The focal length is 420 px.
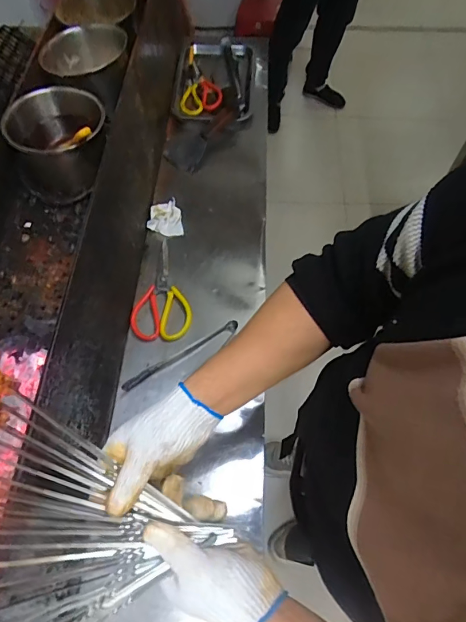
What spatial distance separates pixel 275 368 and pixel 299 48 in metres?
2.049

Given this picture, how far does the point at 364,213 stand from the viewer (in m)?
1.656

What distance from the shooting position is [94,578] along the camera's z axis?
402mm

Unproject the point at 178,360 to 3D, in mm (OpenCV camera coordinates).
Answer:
(-97, 88, 752)

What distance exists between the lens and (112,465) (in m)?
0.445

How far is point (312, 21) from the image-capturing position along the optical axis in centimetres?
220.9

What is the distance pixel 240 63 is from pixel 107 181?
649mm

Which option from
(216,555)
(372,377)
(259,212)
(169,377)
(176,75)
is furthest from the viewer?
(176,75)

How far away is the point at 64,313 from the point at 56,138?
38.5 centimetres

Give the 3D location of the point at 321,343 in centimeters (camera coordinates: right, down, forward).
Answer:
(9.5, 3.5, 45.2)

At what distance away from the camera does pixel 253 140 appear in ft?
3.254

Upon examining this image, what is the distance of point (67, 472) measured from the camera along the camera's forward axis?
44.1 cm

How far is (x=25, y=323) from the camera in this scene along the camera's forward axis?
23.99 inches

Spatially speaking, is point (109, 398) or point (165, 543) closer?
point (165, 543)

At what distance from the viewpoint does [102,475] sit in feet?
1.453

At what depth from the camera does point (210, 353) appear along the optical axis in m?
0.769

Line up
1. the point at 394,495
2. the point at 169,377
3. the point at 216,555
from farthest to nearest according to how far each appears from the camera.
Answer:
the point at 169,377
the point at 216,555
the point at 394,495

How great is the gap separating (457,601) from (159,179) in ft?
2.993

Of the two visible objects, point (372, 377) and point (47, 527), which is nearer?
point (372, 377)

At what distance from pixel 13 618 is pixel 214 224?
716 millimetres

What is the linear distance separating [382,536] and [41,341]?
486 mm

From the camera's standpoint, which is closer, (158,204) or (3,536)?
(3,536)

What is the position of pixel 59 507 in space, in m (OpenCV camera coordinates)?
(-0.174, 0.197, 0.425)
